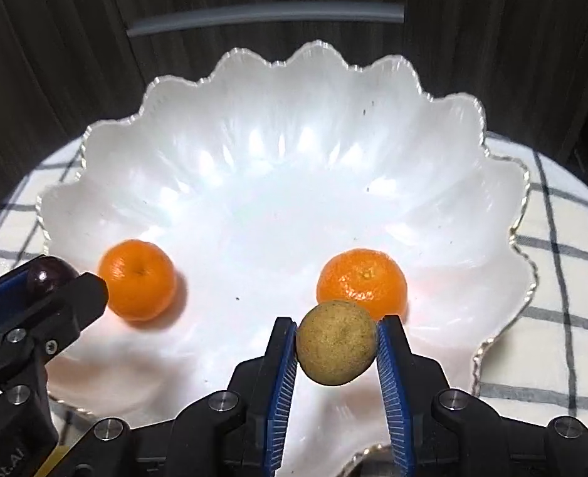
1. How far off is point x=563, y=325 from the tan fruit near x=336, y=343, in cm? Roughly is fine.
17
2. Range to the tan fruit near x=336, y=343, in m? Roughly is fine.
0.11
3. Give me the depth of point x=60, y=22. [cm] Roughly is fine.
69
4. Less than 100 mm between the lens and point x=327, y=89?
No
